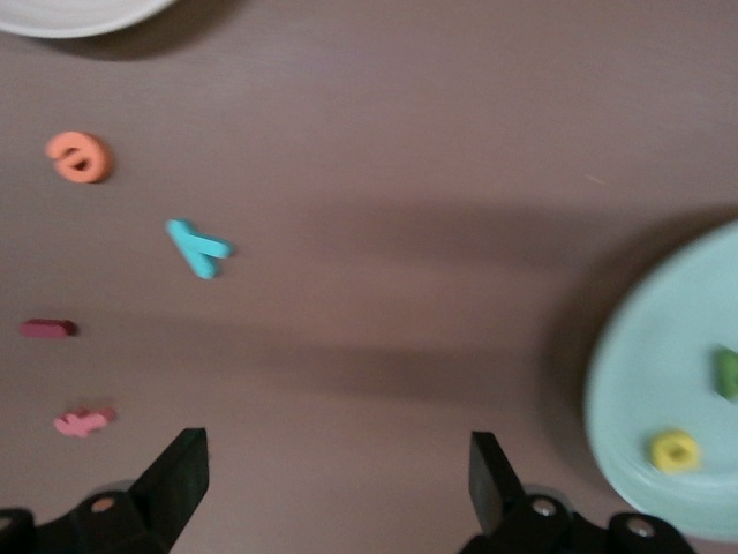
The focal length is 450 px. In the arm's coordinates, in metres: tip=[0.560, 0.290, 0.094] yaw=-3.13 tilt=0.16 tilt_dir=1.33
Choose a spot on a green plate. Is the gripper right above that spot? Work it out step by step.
Green plate: at (645, 359)
Going straight down, the gripper lands at: (358, 334)
Error right in the picture ≈ 0.163 m
Error up in the picture ≈ -0.012 m
Picture right, in the arm's axes = (cos(yaw), sin(yaw)) = (cos(-3.13), sin(-3.13)) = (-1.000, -0.012)
Picture up, in the arm's axes = (-sin(yaw), cos(yaw)) = (0.012, -1.000)
Move = error right · picture right + error up · picture up = 0.163 · (-1.000, -0.012) + (-0.012) · (0.012, -1.000) = (-0.163, 0.010) m
Target = tip + move = (0.560, 0.290) + (-0.163, 0.010) = (0.397, 0.300) m
Distance to move = √((-0.163)² + 0.010²) = 0.163 m
Lined up (within 0.02 m)? 0.163 ≥ 0.02, so no
